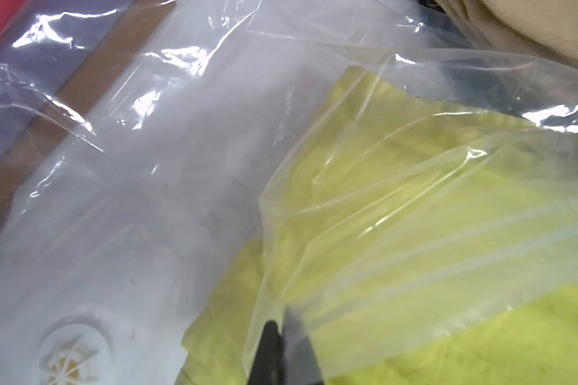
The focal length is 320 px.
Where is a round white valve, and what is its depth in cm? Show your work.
Location: (72, 366)
Endpoints: (29, 379), (113, 362)
Apparent span = sqrt((113 - 29)^2 + (379 - 362)^2) = 86 px
Actual span: about 5.7 cm
Distance = focal length * actual span / apparent span = 320 * 5.7 / 86 = 21.2 cm
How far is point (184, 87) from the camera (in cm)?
26.1
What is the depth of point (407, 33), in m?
0.273
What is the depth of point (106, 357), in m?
0.218
